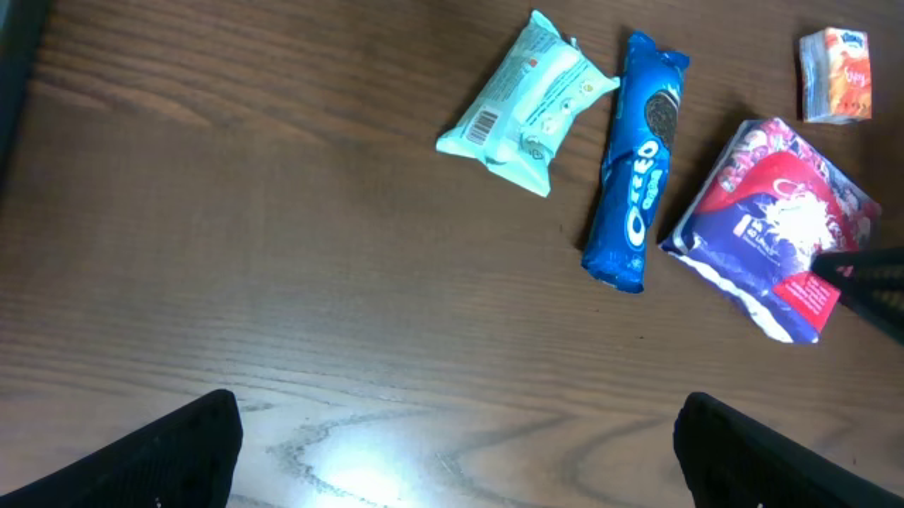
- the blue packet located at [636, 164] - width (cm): 5
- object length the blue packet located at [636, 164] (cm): 18
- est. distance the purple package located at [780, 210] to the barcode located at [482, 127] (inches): 9
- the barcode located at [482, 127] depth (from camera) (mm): 310
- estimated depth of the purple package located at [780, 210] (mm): 327
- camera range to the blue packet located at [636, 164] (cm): 33
